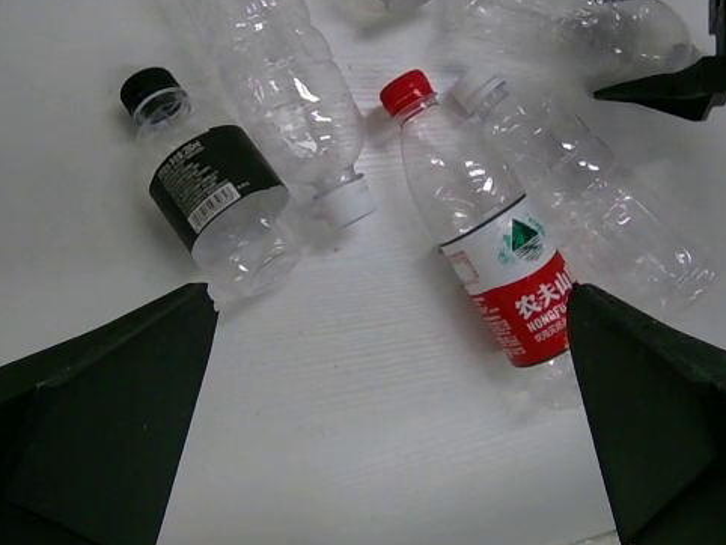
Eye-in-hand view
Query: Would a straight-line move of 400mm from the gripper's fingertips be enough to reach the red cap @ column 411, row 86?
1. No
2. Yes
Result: 2. Yes
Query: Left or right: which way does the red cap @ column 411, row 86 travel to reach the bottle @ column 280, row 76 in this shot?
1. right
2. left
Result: 2. left
